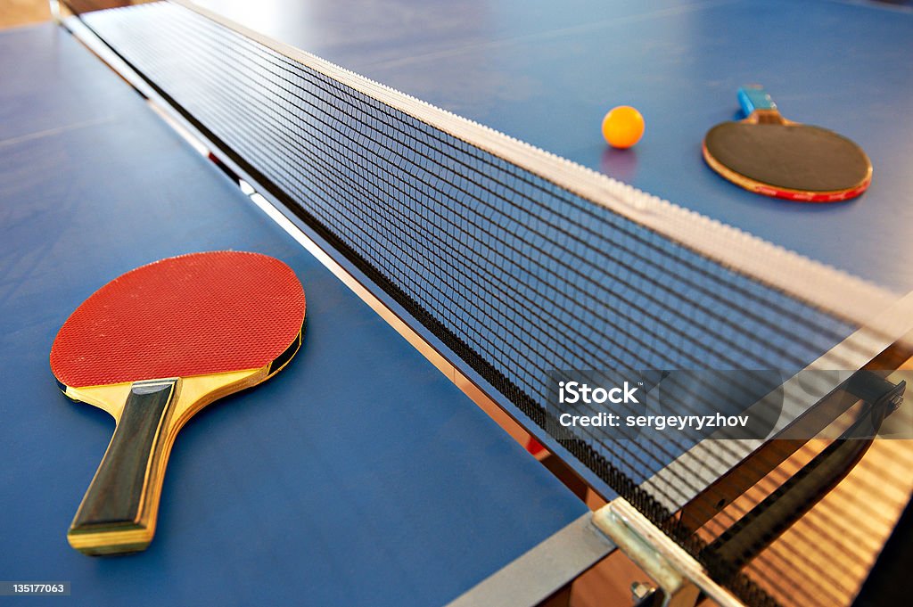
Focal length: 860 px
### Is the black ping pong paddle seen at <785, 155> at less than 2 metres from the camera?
yep

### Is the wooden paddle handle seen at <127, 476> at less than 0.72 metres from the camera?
yep

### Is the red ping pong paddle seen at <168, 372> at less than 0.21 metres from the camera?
nope

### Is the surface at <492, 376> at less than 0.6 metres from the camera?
yep

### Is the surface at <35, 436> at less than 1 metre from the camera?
yep

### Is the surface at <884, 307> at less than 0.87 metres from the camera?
yep

